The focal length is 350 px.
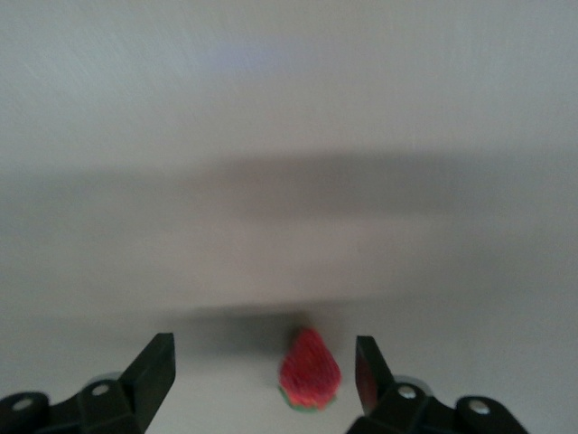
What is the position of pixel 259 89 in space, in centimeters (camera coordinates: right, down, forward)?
(-1.3, -5.5, 14.8)

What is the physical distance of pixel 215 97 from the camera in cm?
14.8

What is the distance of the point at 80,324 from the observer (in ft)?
0.575

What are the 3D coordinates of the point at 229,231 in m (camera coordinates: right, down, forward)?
(-0.029, 0.006, 0.165)

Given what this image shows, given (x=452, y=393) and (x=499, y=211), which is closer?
(x=499, y=211)

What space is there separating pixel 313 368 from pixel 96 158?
0.458ft

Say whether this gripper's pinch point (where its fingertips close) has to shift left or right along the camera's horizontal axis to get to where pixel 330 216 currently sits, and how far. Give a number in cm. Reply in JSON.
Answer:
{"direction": "right", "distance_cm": 2.9}

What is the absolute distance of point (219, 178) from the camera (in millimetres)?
158

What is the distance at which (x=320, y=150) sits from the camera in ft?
0.514

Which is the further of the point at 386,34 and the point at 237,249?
the point at 237,249

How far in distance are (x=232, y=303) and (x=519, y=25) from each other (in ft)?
0.588

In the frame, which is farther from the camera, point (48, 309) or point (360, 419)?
point (48, 309)

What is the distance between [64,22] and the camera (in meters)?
0.138

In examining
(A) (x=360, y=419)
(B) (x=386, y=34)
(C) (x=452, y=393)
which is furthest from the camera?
(C) (x=452, y=393)

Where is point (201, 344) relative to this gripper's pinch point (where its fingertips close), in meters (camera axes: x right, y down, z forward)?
(-0.036, 0.006, 0.018)

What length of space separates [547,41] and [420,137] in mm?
65

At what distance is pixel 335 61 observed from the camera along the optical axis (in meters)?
0.147

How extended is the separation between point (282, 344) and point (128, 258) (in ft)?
0.292

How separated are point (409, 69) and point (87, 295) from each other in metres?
0.184

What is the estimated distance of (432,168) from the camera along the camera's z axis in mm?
161

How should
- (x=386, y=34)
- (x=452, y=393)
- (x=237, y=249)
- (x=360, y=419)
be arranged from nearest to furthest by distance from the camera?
(x=360, y=419) < (x=386, y=34) < (x=237, y=249) < (x=452, y=393)

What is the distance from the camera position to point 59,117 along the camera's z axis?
148 millimetres

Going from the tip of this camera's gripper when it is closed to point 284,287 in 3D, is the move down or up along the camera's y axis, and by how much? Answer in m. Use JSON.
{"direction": "up", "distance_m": 0.025}

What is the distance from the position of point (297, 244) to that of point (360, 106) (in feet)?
0.227

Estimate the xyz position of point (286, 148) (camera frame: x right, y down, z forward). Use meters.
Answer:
(-0.002, -0.031, 0.156)

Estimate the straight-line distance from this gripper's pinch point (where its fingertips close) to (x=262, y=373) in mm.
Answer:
36

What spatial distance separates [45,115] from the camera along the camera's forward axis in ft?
0.482
